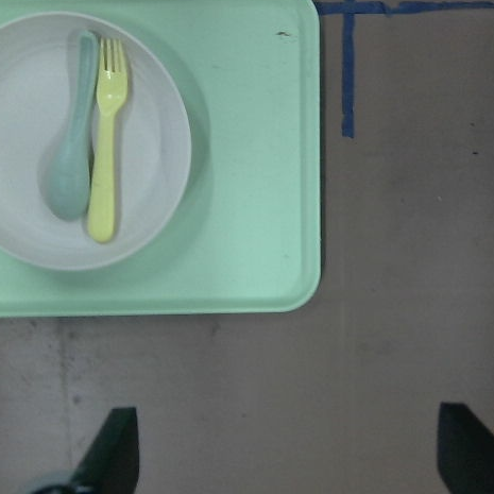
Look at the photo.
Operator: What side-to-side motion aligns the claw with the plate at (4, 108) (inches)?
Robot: Left: 8.4 in
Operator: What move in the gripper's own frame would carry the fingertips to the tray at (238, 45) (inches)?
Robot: Left: 0.9 in; up: 7.6 in; forward: 10.5 in
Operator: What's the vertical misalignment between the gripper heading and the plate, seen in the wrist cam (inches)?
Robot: Up: 5.5 in
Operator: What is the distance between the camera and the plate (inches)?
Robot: 15.8 in
